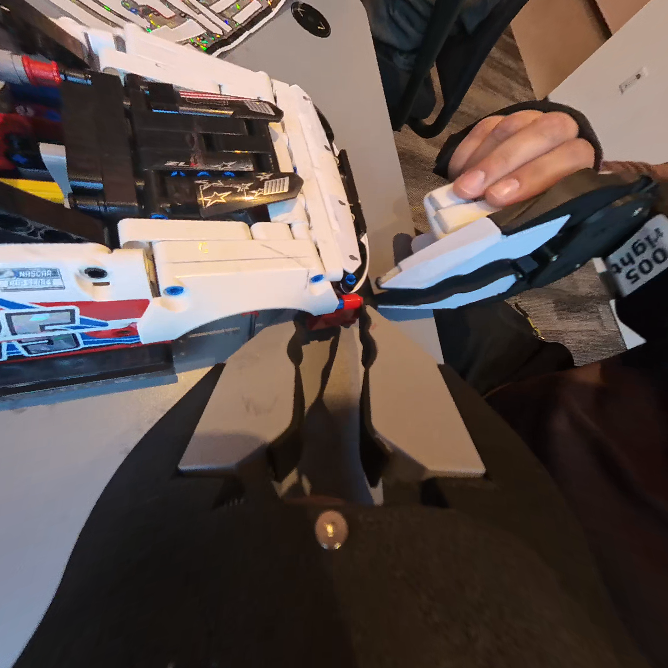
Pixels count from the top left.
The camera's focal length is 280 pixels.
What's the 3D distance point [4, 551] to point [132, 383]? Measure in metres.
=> 0.061 metres
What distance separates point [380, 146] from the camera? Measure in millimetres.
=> 226 millimetres
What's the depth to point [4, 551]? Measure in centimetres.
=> 9.0 centimetres
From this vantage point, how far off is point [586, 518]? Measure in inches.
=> 8.0 inches
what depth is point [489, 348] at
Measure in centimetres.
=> 33.5 centimetres
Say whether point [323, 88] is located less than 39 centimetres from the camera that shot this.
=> Yes
